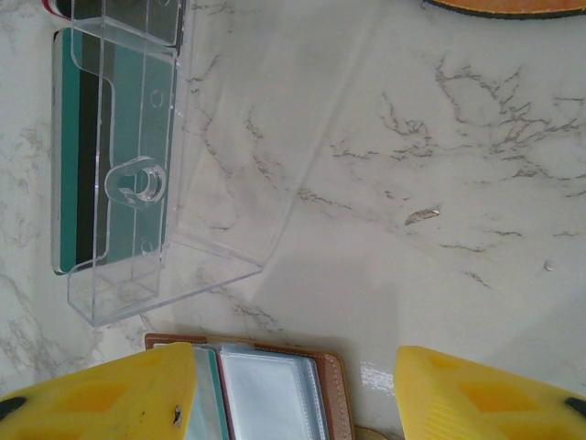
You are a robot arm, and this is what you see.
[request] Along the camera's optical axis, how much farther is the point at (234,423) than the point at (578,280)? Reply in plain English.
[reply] About 8.7 centimetres.
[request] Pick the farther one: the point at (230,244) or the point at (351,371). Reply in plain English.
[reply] The farther one is the point at (230,244).
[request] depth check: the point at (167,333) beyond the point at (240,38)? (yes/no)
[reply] Yes.
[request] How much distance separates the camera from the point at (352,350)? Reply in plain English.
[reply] Estimated at 18.0 centimetres.
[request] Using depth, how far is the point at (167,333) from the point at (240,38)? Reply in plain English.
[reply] 20.4 centimetres
